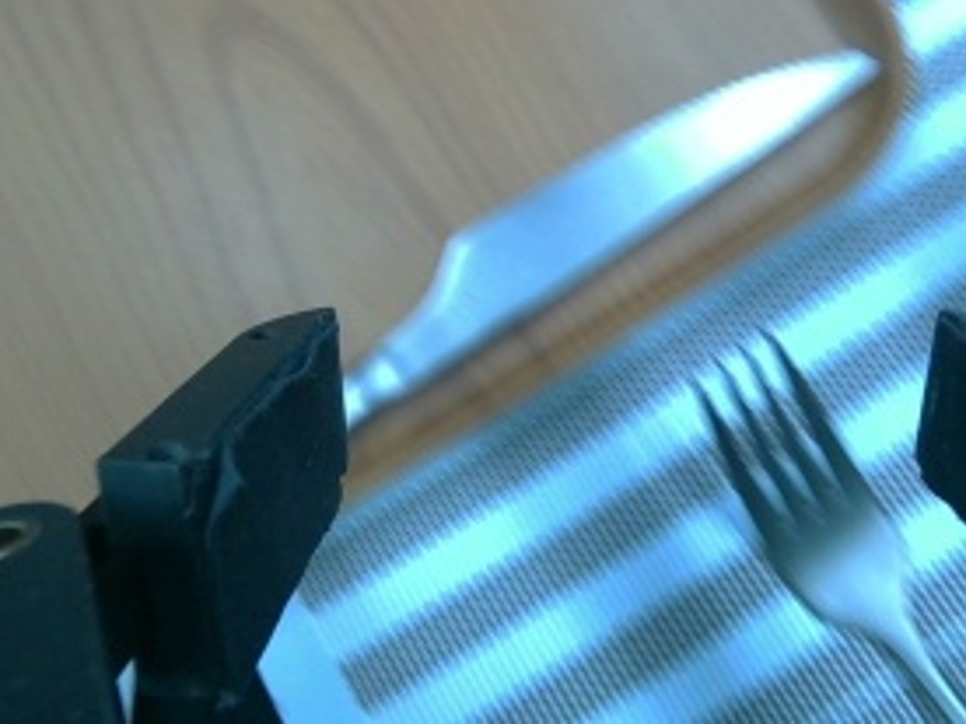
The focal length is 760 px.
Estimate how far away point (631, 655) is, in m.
0.149
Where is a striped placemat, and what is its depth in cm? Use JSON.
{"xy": [544, 589], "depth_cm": 15.3}
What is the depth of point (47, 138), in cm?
17.7
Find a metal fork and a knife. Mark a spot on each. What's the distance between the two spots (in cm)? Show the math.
Metal fork: at (831, 540), depth ~ 14.9 cm
Knife: at (554, 236), depth ~ 15.9 cm
Offset across the image ~ 8.1 cm
Depth offset = 15.9 - 14.9 = 1.0 cm
Straight-line distance = sqrt(offset across the image**2 + depth offset**2) = sqrt(8.1**2 + 1.0**2) = 8.2 cm
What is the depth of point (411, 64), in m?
0.173
